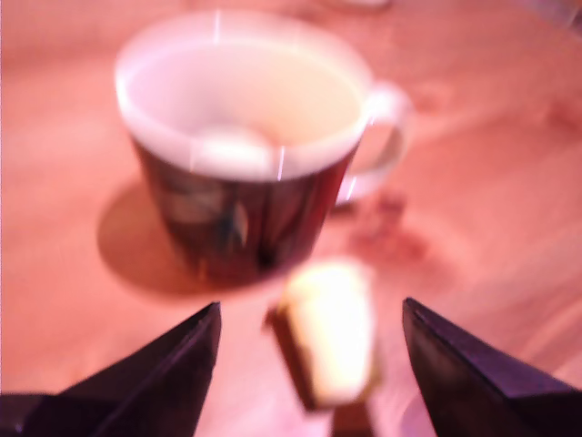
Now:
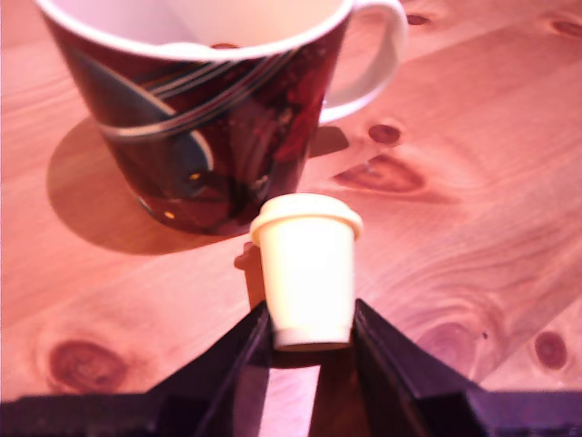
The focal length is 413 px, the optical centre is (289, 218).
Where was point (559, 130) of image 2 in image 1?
[552, 209]
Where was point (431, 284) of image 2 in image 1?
hidden
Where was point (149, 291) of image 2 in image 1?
hidden
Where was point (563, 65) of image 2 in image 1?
[557, 150]
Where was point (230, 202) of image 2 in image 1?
[257, 259]
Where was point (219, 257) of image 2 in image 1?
[244, 306]
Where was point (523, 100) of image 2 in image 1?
[518, 181]
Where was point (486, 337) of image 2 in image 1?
hidden
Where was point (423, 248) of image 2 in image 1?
hidden
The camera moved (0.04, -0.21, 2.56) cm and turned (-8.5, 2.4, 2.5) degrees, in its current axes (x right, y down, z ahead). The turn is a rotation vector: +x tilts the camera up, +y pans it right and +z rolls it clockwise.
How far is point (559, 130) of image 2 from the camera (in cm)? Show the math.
In image 1: (552, 209)
Lens distortion: small
With the camera's turn undone = (552, 209) rotated by (8.5, -2.4, -2.5) degrees = (530, 137)
Disparity in x = 530 - 559 = -29 px
Pixels from centre = 530 - 289 = 241 px
Depth = (focal length · move right - pixels from centre · move ahead) / disparity = (413 · 0.04 - 241 · 2.56) / (-29) = (16.52 - 616.96) / (-29) = -600.44 / (-29) = 20.7 cm
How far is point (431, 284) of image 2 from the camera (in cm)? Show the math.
In image 1: hidden, so can't triangulate
Depth by eye ≈ 15.0 cm
